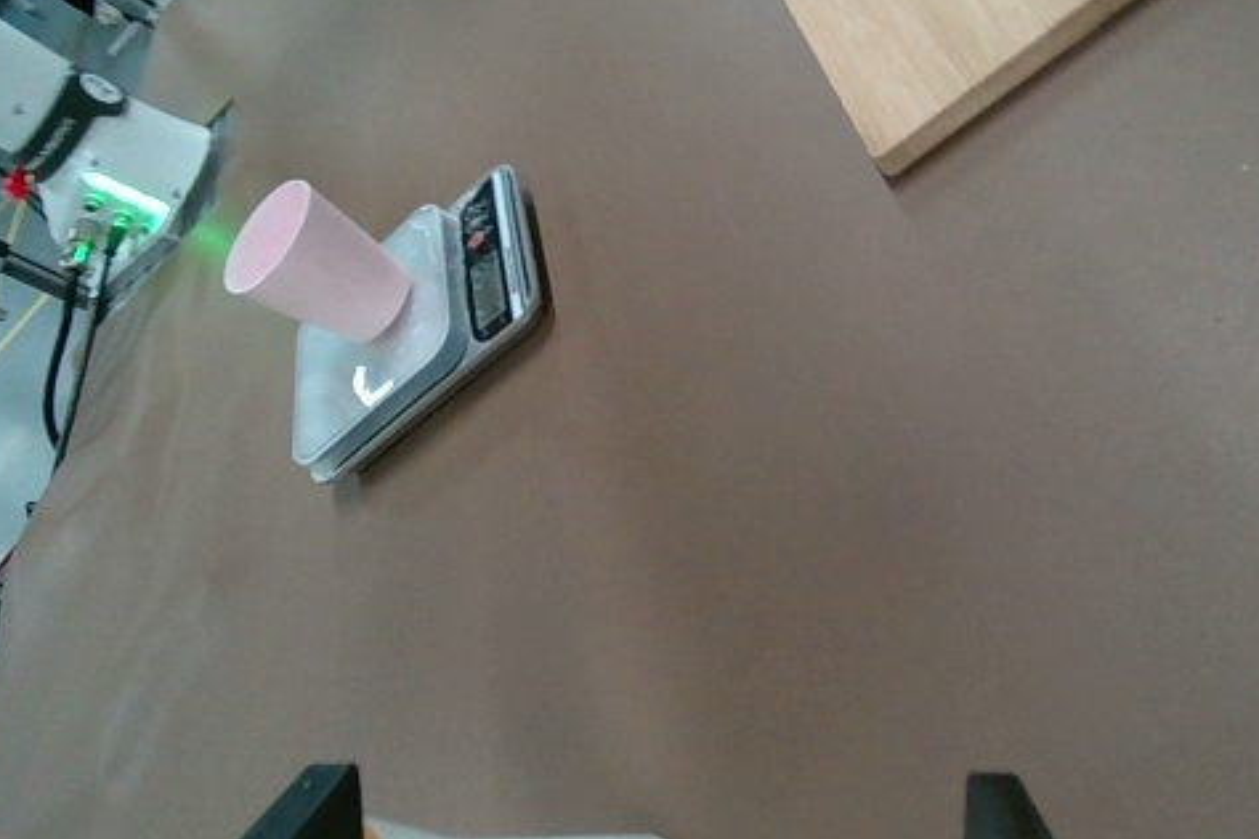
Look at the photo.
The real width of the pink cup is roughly 63 millimetres.
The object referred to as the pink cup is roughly 101 millimetres long.
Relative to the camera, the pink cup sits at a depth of 573 millimetres.
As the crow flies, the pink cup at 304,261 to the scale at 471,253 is 105 millimetres.
